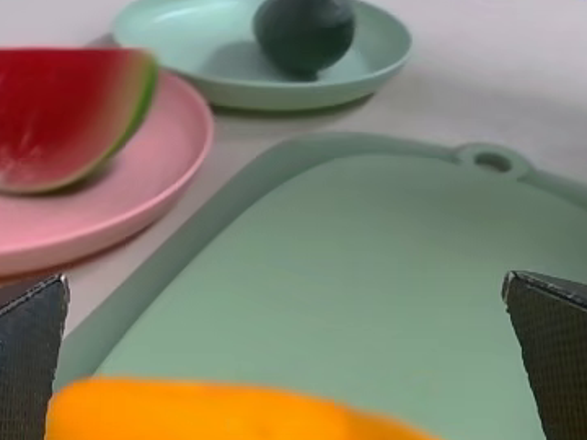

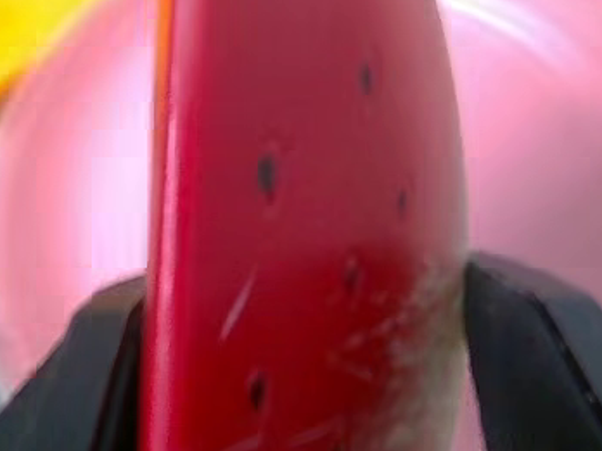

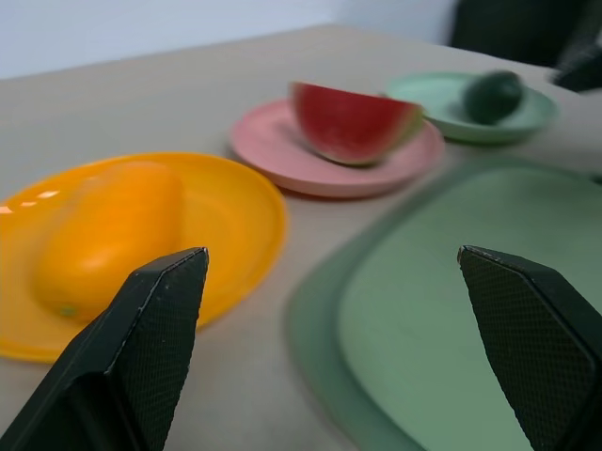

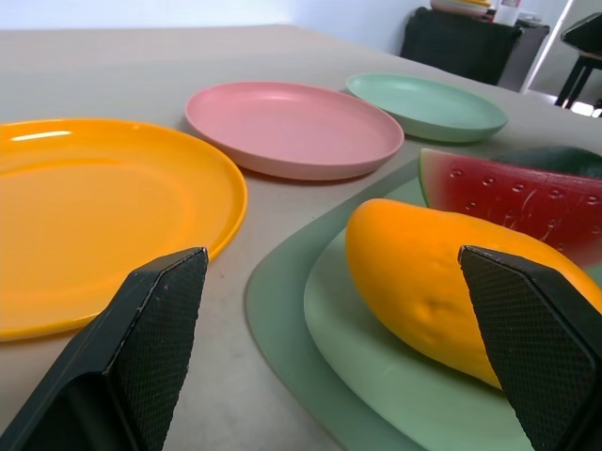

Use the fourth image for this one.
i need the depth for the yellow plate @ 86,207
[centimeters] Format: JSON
{"result_cm": 21.6}

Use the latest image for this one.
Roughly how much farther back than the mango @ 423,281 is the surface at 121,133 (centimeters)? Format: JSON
{"result_cm": 14.6}

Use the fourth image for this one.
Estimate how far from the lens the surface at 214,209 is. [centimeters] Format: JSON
{"result_cm": 21.9}

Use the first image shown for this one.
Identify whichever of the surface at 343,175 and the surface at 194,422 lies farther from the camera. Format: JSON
{"result": "surface at 343,175"}

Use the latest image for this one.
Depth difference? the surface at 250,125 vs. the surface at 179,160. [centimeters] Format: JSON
{"result_cm": 8.0}

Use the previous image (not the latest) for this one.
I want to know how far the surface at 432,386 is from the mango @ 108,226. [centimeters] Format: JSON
{"result_cm": 17.6}

